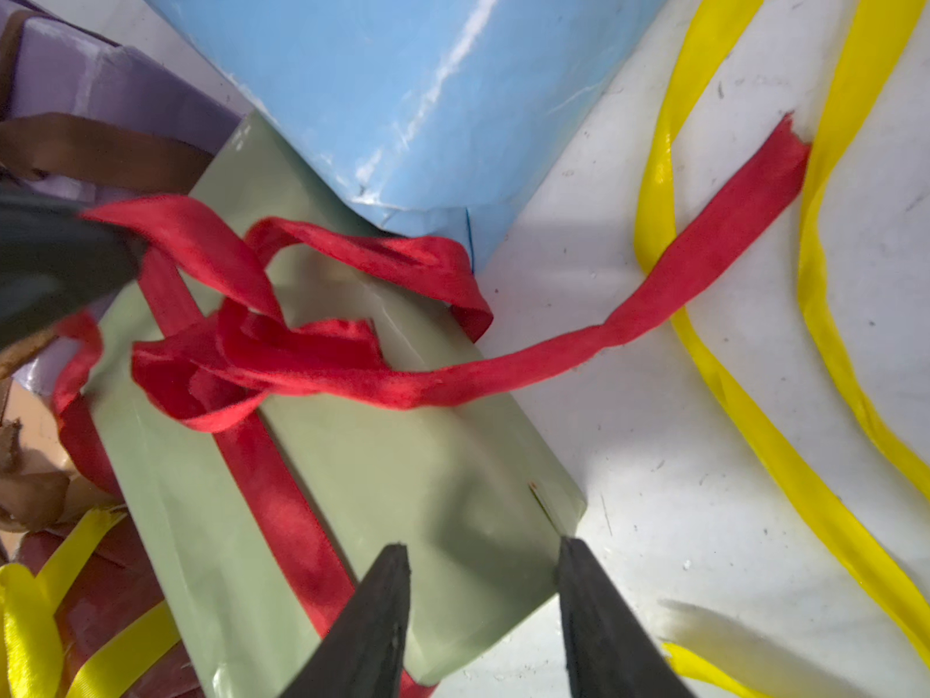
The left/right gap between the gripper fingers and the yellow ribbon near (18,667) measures 16.4 cm to the left.
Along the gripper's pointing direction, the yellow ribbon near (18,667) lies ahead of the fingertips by 1.2 cm.
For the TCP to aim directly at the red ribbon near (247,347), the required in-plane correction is 6.1 cm to the left and 4.1 cm up.
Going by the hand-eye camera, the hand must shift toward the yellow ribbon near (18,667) down.
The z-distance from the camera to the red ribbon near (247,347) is 10.1 cm.
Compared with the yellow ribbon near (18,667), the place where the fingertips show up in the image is higher.
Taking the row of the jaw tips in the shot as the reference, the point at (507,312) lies above it.
